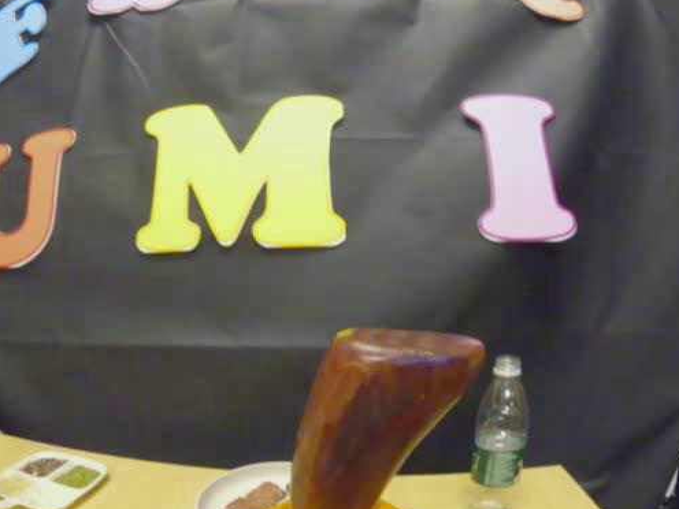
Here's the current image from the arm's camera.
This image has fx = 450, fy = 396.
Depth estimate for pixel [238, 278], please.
I'd say 701mm.
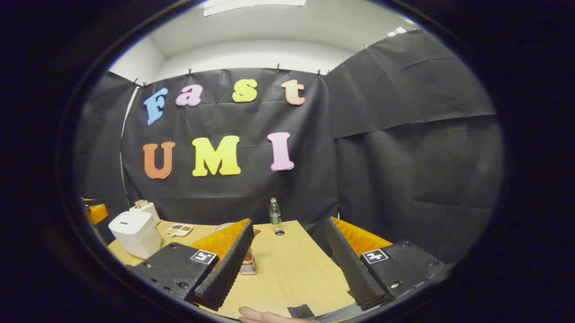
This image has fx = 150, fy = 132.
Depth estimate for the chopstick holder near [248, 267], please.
I'd say 375mm.
